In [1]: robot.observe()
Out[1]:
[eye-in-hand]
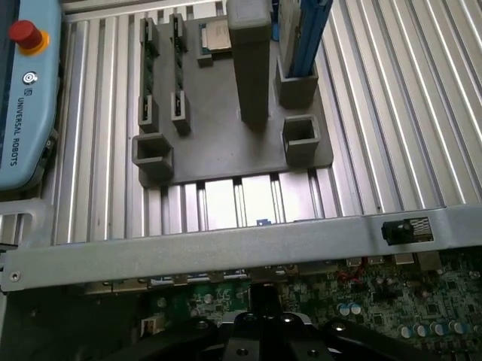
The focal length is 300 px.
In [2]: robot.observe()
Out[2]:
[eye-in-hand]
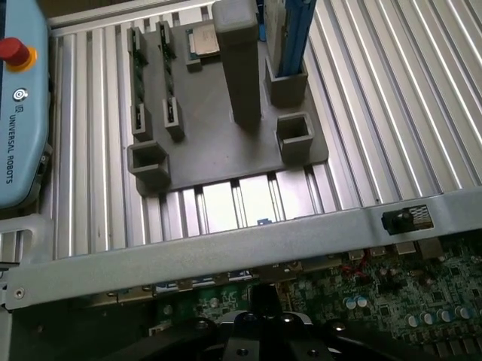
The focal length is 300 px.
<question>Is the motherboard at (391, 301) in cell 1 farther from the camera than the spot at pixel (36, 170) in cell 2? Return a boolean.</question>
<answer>false</answer>
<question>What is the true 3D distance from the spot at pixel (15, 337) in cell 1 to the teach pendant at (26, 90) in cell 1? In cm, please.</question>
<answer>28.5</answer>
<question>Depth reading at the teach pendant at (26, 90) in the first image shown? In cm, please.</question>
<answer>31.7</answer>
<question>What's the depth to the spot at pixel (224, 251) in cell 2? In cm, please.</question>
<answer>12.3</answer>
